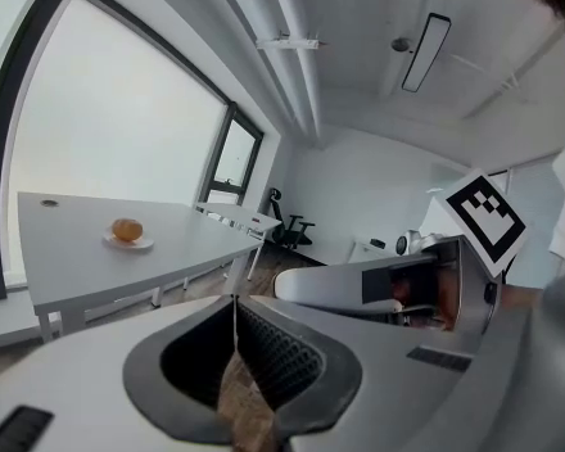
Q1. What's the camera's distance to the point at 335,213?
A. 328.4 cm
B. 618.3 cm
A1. A.

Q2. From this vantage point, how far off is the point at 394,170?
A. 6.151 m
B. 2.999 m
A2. B.

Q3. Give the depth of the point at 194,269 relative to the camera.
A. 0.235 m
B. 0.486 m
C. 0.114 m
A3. B.

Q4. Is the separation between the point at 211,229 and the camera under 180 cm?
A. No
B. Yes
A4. B.

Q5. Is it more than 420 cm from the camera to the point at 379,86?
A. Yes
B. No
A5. B.

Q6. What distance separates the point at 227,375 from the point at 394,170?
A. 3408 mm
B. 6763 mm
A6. A.

